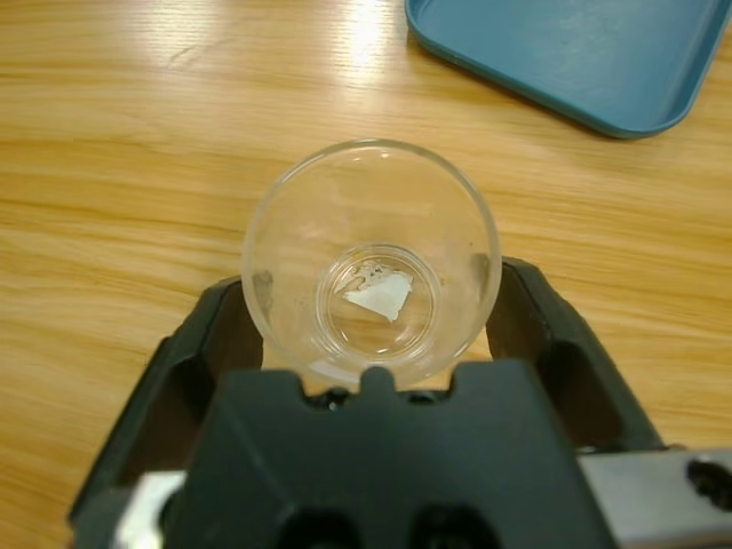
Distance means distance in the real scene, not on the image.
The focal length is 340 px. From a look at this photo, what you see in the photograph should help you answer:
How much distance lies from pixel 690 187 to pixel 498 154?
0.336 ft

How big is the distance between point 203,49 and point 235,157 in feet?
0.273

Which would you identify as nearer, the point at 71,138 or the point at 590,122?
the point at 590,122

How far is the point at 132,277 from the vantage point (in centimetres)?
18.7

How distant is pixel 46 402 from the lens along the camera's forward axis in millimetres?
177

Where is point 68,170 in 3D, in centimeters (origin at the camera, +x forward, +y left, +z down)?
(20.4, 18.7, -7.7)

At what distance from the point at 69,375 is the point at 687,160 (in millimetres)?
353

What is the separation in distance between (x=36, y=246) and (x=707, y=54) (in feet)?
1.316

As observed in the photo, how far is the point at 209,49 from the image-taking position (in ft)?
0.703

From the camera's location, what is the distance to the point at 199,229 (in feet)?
0.625

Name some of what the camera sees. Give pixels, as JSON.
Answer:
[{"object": "small clear glass", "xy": [372, 265]}]

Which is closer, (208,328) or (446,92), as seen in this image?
(208,328)

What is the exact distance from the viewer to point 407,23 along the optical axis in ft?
0.683

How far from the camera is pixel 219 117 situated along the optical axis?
0.204m

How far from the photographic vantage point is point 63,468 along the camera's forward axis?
0.170 meters

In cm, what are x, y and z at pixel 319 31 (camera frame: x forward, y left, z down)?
(21.1, 3.4, -16.6)

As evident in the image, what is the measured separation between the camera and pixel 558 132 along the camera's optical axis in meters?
0.188
